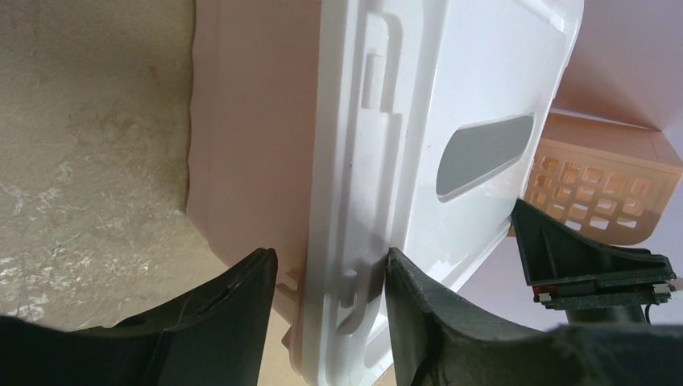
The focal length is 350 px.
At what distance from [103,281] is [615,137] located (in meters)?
0.544

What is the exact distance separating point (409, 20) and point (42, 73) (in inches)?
6.62

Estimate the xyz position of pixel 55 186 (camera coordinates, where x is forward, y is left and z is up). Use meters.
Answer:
(0.176, 0.150, 0.005)

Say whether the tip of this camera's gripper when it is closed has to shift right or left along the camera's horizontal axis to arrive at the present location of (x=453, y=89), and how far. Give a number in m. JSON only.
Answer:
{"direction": "right", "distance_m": 0.056}

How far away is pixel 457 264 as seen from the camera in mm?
249

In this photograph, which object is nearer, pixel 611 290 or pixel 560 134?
pixel 611 290

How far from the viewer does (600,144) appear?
0.369 m

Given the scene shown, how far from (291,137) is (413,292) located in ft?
0.257

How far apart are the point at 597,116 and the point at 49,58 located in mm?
673

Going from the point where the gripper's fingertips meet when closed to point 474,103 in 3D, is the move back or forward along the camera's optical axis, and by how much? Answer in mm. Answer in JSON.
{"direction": "forward", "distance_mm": 35}

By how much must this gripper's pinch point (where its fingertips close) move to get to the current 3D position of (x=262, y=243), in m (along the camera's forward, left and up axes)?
(0.020, 0.033, 0.002)

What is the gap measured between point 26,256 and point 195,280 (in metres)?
0.107

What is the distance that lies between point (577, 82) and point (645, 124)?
5.90 inches

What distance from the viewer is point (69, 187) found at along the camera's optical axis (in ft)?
0.593

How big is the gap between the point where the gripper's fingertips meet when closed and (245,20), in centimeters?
11.0

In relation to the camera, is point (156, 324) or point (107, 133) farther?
point (107, 133)

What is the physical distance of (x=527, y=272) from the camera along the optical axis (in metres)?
0.314

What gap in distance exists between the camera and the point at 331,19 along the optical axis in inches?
3.67

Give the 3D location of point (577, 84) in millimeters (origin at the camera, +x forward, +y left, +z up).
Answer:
(481, -324, 157)

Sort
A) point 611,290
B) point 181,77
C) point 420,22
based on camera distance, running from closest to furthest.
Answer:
1. point 420,22
2. point 181,77
3. point 611,290

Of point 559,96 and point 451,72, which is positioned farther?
point 559,96

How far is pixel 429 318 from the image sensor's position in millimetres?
74

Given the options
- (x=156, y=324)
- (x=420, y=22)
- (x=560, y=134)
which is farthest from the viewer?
(x=560, y=134)

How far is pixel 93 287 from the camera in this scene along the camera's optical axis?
0.678 feet

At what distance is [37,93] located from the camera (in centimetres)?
15.9

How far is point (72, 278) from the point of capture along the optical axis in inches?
7.72

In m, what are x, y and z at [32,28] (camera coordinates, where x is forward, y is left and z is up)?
(0.151, 0.138, 0.074)
